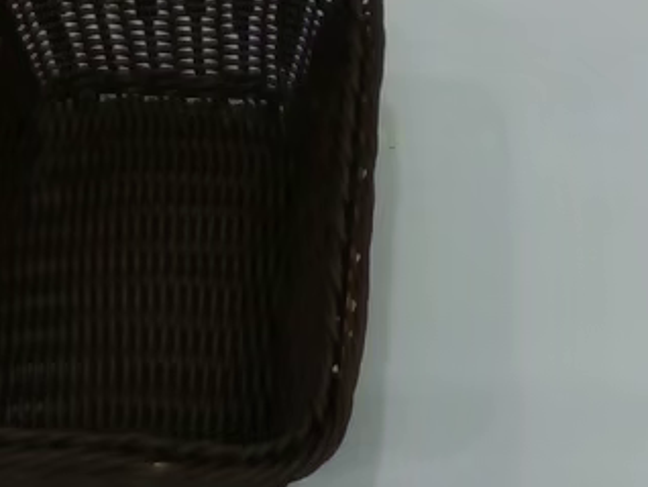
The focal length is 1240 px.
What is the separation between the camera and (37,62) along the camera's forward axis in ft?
2.218

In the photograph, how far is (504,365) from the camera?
566mm

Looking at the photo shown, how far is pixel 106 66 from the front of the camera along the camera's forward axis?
0.681m

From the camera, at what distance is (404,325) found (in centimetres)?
58.2

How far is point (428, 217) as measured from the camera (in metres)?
0.625

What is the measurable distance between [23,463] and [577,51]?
0.406 metres

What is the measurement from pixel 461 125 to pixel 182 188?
15.2 centimetres

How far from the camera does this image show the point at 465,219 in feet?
2.044

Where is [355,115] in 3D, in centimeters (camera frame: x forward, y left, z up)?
(54.8, -1.4, 5.6)

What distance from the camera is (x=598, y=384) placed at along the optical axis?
558mm

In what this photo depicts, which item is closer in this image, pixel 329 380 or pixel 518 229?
pixel 329 380

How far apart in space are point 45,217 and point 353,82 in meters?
0.176

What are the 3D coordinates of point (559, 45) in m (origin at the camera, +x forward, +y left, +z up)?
(0.700, -0.131, 0.110)

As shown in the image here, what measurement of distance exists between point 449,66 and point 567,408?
22.7cm

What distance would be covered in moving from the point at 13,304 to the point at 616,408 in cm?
28.4

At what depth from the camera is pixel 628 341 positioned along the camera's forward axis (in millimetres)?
572

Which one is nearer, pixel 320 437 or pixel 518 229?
pixel 320 437

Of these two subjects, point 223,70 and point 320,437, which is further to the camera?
point 223,70

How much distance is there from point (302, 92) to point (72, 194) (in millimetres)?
132

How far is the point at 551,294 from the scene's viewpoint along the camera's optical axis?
59.2 cm

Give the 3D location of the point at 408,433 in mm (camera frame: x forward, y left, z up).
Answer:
(545, -38, -84)
